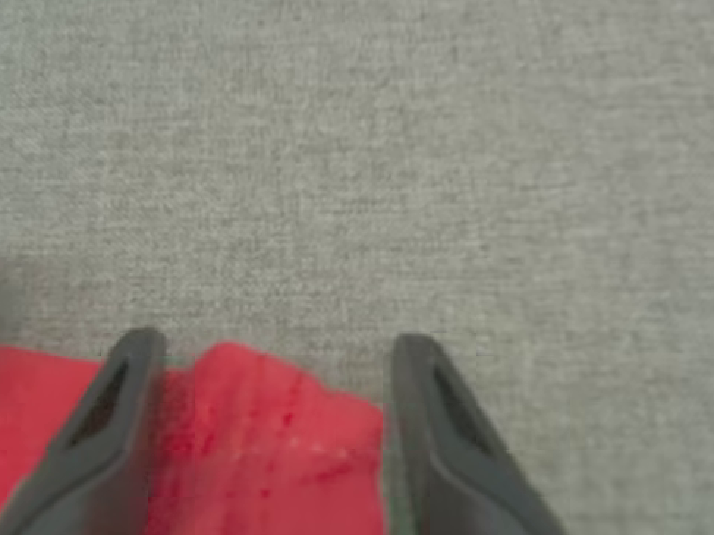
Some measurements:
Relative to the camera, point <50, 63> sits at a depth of 5.2 inches.
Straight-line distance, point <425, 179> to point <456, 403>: 1.8 inches.
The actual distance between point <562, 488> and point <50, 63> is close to 4.5 inches.
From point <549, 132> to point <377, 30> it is 1.5 inches.
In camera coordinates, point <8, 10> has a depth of 5.5 inches.
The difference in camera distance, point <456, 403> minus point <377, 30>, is -1.8 inches.
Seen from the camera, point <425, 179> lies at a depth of 4.8 inches.
